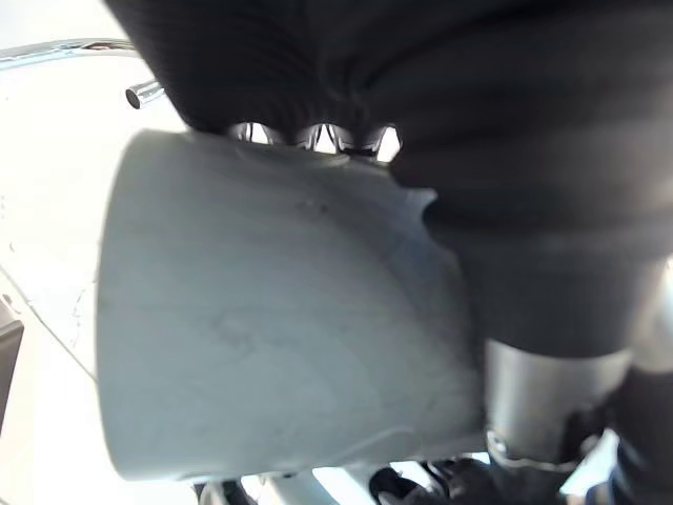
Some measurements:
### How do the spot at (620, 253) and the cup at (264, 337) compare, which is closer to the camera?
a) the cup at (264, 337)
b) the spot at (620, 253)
b

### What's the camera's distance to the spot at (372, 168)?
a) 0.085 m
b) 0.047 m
a

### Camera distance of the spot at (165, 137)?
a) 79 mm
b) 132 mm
a

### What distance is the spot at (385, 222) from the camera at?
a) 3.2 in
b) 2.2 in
a

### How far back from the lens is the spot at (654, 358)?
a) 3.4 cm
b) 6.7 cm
b

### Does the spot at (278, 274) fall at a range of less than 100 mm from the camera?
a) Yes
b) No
a

